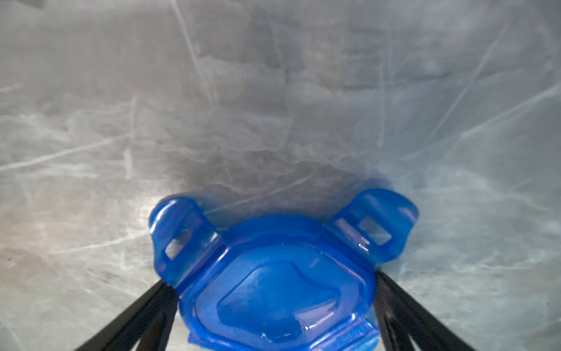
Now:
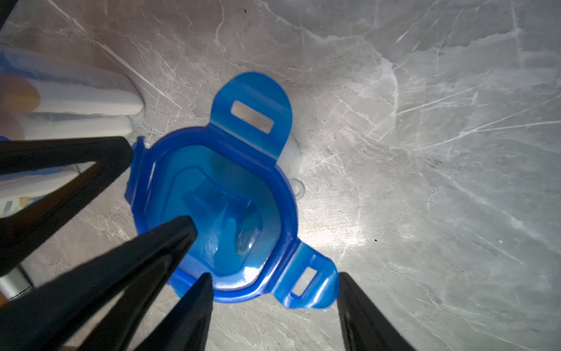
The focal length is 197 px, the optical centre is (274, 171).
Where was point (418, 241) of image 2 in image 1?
out of view
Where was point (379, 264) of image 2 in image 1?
out of view
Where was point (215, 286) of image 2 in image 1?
moved
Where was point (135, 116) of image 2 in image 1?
out of view
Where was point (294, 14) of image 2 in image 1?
out of view
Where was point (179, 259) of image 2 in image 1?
on the gripper
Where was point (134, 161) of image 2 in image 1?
moved
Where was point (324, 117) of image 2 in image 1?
out of view
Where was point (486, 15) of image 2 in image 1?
out of view
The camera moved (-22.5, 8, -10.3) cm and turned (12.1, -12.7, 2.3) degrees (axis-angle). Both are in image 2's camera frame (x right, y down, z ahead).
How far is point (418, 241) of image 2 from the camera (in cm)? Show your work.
In image 1: out of view, so can't triangulate
Depth by eye ≈ 22.5 cm
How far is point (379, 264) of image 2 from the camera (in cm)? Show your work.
In image 1: out of view, so can't triangulate
Depth by eye ≈ 24.0 cm
